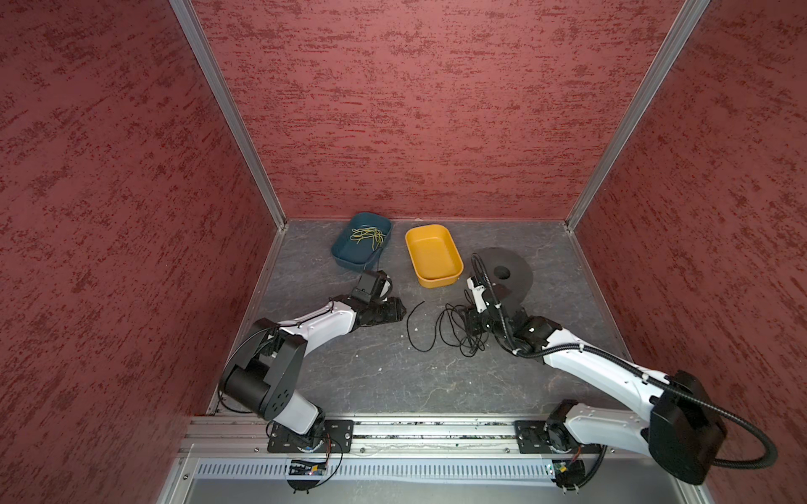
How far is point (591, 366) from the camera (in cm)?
50.4
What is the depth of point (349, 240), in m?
1.153
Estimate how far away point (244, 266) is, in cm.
103.3
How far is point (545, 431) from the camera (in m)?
0.754
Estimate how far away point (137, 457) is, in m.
0.627
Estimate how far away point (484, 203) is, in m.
1.198
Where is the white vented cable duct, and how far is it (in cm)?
(342, 472), 72.0 cm
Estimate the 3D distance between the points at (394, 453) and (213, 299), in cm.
64.3
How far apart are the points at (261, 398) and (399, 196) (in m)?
0.863
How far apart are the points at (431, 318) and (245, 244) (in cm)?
67.4
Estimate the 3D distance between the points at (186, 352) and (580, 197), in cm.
135.2
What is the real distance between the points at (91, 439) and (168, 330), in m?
0.222
